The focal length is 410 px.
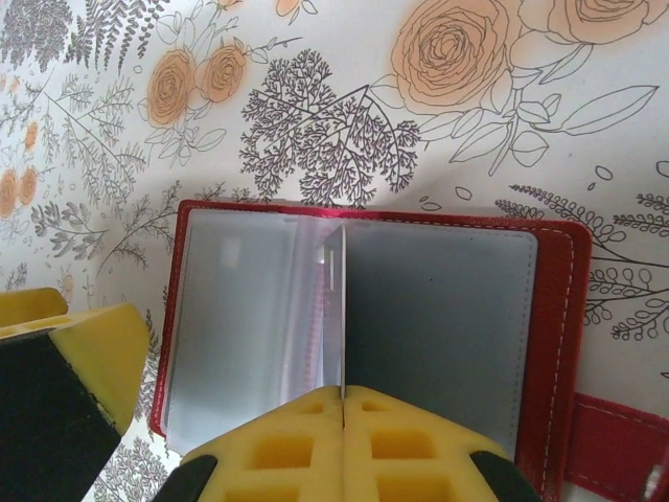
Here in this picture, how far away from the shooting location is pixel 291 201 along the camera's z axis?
15.5 cm

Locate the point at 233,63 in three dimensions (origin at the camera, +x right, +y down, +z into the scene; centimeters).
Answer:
(-4.6, -8.3, 18.0)

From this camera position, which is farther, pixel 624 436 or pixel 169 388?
pixel 169 388

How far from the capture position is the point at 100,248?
23.2 centimetres

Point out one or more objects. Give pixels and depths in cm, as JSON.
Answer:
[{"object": "red card holder", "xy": [560, 314], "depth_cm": 10.0}]

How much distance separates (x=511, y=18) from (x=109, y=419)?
6.19 inches

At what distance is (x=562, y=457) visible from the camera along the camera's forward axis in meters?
0.097

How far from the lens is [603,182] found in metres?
0.099

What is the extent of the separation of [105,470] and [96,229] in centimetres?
13.2

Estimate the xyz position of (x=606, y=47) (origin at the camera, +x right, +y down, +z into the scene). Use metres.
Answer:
(0.067, -0.051, 0.101)

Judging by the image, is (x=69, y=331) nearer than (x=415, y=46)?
Yes

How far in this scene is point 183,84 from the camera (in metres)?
0.200

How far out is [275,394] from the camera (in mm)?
147

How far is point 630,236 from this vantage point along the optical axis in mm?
95

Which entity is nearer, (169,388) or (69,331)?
(69,331)

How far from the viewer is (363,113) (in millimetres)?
140

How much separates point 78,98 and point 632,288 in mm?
312

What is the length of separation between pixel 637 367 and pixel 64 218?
0.994ft
